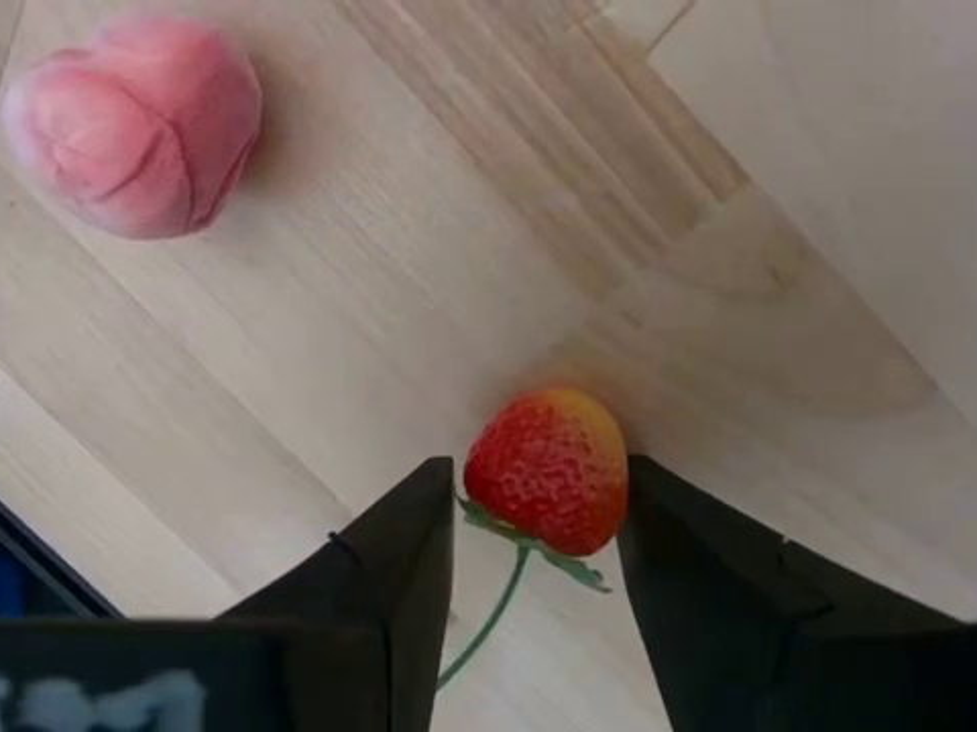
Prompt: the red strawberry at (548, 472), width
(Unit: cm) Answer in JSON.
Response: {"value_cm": 2}

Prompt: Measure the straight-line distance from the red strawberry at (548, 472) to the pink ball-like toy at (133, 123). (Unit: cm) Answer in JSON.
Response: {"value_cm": 7}

